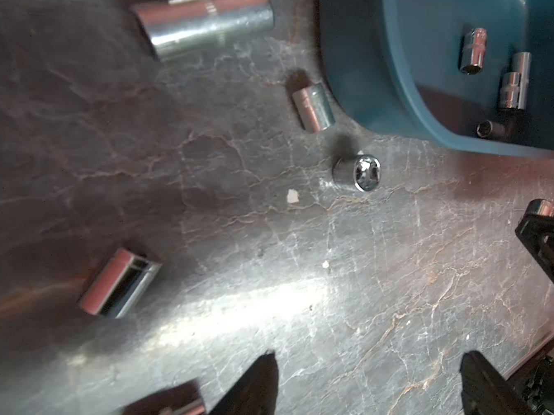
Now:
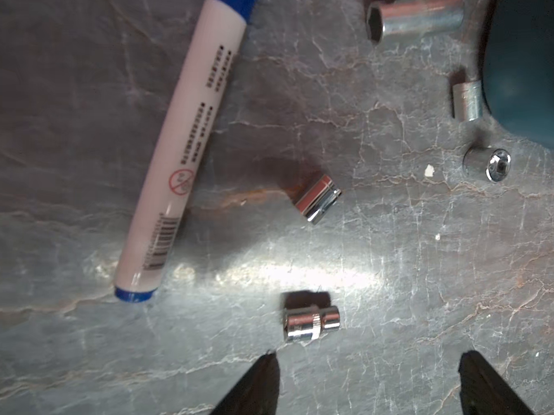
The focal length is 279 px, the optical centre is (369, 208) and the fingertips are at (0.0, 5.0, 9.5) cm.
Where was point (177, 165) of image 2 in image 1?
out of view
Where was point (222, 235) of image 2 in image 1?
out of view
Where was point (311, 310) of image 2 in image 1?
out of view
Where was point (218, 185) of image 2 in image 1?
out of view
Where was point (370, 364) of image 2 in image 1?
out of view
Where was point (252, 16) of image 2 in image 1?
out of view
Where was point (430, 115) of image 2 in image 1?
[274, 133]
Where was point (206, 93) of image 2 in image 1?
out of view
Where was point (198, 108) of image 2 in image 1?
out of view
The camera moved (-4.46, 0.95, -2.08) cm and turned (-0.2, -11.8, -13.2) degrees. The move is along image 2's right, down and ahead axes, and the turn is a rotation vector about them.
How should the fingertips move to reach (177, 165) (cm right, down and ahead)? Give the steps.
Match in image 1: out of view, so can't triangulate
Depth by eye ≈ 10.5 cm
Right of the camera = (x - centre x) × depth / focal length = (177 - 369) × 10.5 / 279 = -7.2 cm
Down from the camera = (y - centre y) × depth / focal length = (165 - 208) × 10.5 / 279 = -1.6 cm
From the fingertips = (right, down, depth) - fingertips = (-7.2, -1.6, 10.5) - (0.0, 5.0, 9.5) = (-7.2, -6.6, 1.0) cm
Between the fingers? no
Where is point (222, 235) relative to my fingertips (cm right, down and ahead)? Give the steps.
Match in image 1: out of view, so can't triangulate
Depth by eye ≈ 13.2 cm
Right of the camera = (x - centre x) × depth / focal length = (222 - 369) × 13.2 / 279 = -7.0 cm
Down from the camera = (y - centre y) × depth / focal length = (235 - 208) × 13.2 / 279 = 1.3 cm
From the fingertips = (right, down, depth) - fingertips = (-7.0, 1.3, 13.2) - (0.0, 5.0, 9.5) = (-7.0, -3.7, 3.7) cm
Between the fingers? no
